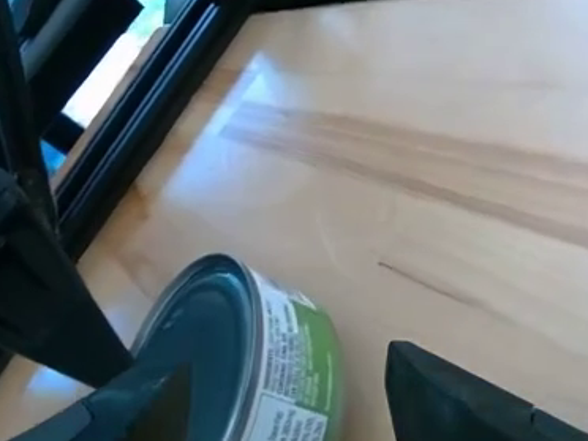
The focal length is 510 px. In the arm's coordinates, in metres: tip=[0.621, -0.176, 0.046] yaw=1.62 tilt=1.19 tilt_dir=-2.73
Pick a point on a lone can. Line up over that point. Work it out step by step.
Lone can: pixel (233, 402)
Going straight down, the gripper lands at: (403, 428)
Gap right in the picture ≈ -0.020 m
Gap up in the picture ≈ -0.002 m
Picture right, in the arm's axes = (cos(yaw), sin(yaw)) = (cos(1.62), sin(1.62)) = (-0.049, 0.999)
Picture up, in the arm's axes = (-sin(yaw), cos(yaw)) = (-0.999, -0.049)
Move = gap right × picture right + gap up × picture up = -0.020 × (-0.049, 0.999) + (-0.002) × (-0.999, -0.049) = (0.003, -0.020) m
New position = tip + move = (0.621, -0.176) + (0.003, -0.020) = (0.624, -0.196) m
Length of the move = √(0.003² + (-0.020)²) = 0.02022 m
Lined up before moving (within 0.02 m)? 0.02022 ≥ 0.02, so no
